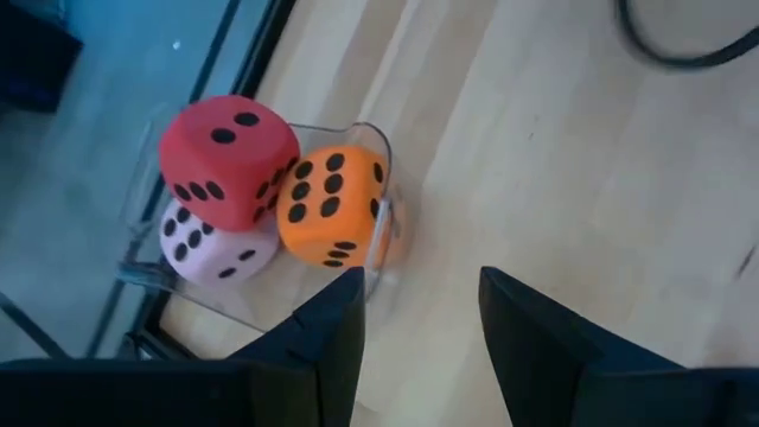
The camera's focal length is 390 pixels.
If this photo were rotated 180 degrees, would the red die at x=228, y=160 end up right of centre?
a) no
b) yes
b
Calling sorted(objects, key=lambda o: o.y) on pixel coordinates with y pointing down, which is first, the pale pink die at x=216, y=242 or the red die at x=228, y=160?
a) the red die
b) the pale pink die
a
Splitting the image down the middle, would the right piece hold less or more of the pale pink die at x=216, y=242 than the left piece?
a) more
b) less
b
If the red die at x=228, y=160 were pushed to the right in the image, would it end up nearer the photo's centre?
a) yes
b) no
a
